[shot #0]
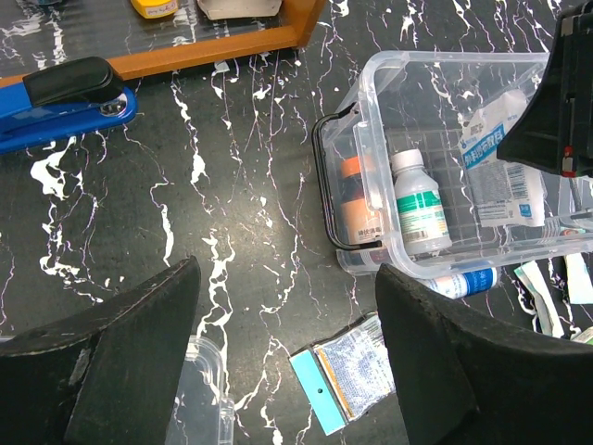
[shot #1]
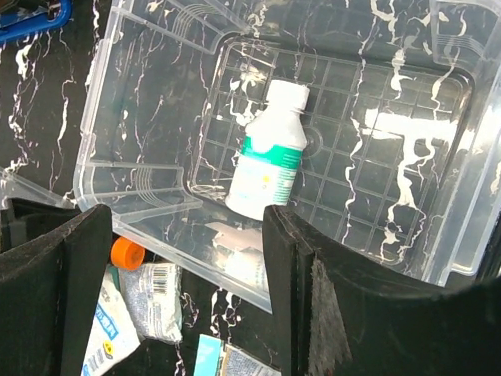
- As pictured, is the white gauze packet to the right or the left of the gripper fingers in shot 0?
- right
